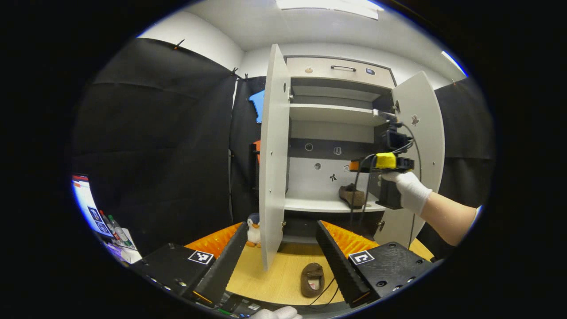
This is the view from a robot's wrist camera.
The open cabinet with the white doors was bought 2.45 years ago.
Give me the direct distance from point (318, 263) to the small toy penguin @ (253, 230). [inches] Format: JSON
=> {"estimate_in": 14.8}
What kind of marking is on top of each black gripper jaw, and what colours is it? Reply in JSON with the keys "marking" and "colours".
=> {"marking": "square fiducial tag", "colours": ["black", "white"]}
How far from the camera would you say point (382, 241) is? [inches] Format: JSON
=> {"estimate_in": 14.9}
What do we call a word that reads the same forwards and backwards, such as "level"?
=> A word that reads the same in both directions is called a palindrome.
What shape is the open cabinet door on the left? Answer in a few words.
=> A tall, flat rectangle
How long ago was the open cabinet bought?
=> The open cabinet was bought 2.45 years ago.
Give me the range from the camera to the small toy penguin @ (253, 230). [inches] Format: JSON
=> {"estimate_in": 25.1}
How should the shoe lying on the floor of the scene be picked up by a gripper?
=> Grip it gently by the edge of its opening or heel so that it isn't crushed.
